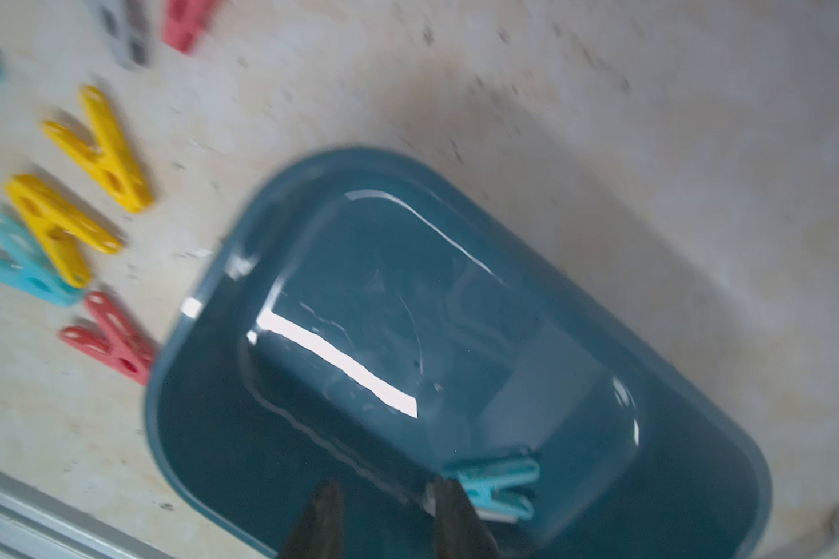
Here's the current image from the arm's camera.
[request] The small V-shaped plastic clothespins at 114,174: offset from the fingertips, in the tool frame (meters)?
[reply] It's 0.136 meters to the left, 0.041 meters up and 0.122 meters forward.
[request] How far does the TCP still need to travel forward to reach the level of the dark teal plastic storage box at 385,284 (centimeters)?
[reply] Still 11.5 centimeters.
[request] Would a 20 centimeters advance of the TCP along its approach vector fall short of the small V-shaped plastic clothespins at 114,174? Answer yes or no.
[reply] No
